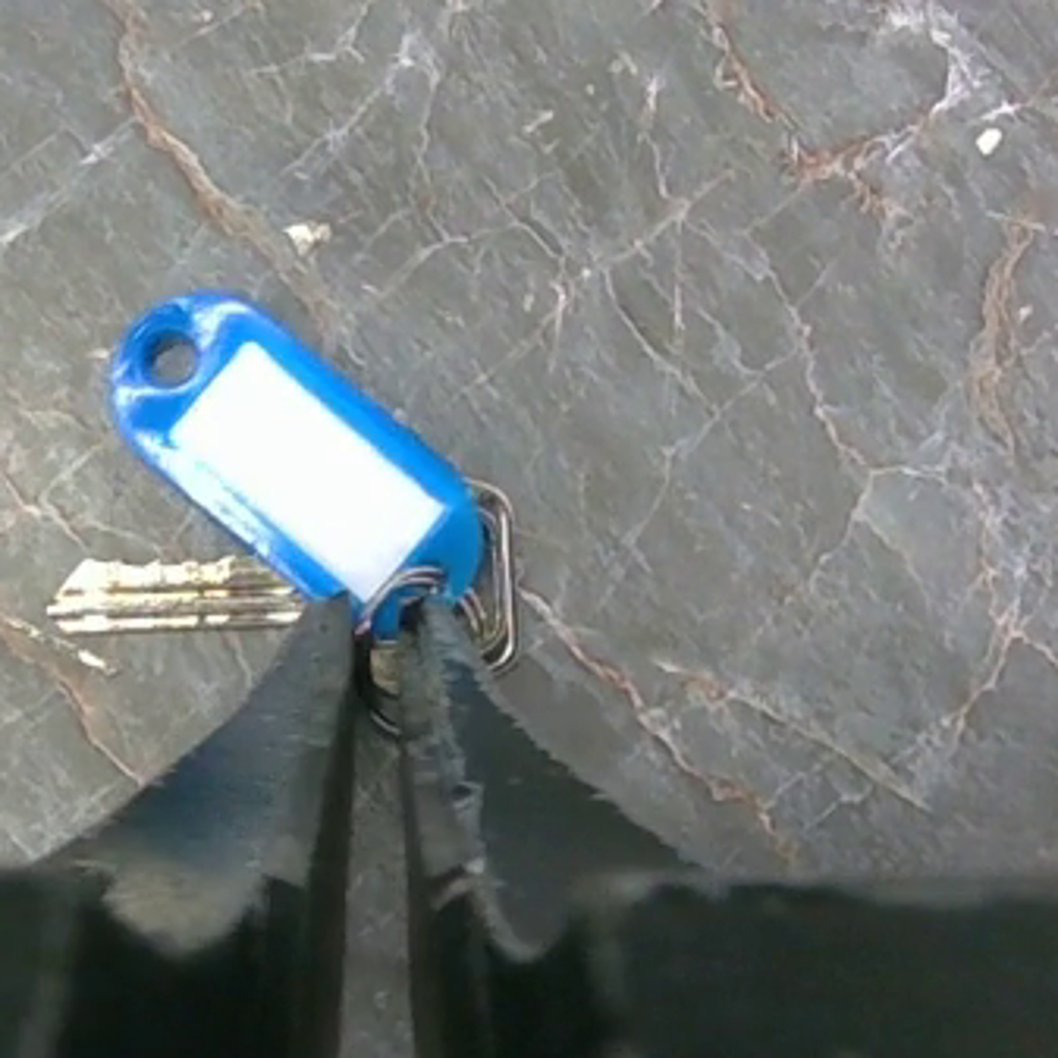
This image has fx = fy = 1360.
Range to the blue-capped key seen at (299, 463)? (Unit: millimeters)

About 150 mm

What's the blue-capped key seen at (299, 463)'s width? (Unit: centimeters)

About 2.1 cm

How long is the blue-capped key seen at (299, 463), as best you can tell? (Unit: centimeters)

About 4.9 cm

